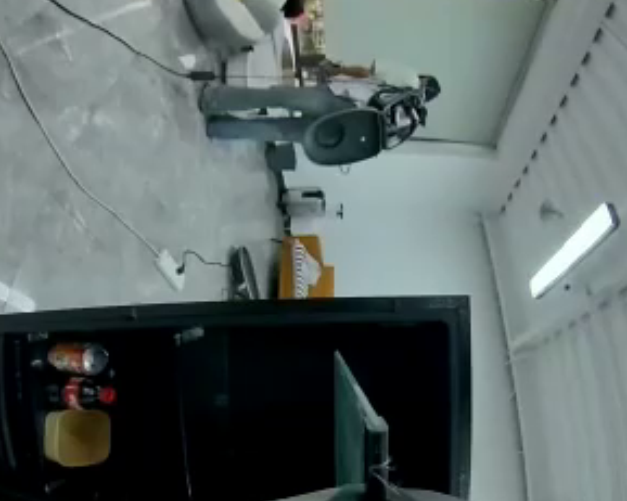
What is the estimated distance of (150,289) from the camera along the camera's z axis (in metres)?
1.361

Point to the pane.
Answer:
(356, 428)

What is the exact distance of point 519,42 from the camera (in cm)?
247.2

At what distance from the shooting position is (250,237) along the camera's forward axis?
280.0 cm

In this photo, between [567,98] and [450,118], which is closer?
[567,98]

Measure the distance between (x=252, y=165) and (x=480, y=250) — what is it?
2782 millimetres

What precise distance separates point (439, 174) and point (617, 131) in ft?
6.460

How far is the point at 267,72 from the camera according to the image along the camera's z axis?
261.7 centimetres

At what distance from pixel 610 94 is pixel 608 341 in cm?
190.9

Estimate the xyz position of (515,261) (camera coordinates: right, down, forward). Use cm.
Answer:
(234.7, 4.1, 344.1)

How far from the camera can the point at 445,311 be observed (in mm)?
412

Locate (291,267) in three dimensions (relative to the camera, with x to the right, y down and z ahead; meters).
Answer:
(-0.208, 0.161, 3.160)

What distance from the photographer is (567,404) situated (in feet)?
7.039

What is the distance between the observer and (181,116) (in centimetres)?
173.3

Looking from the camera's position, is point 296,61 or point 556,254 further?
point 296,61

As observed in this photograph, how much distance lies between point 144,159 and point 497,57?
2.997 metres

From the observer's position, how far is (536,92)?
2.607 metres
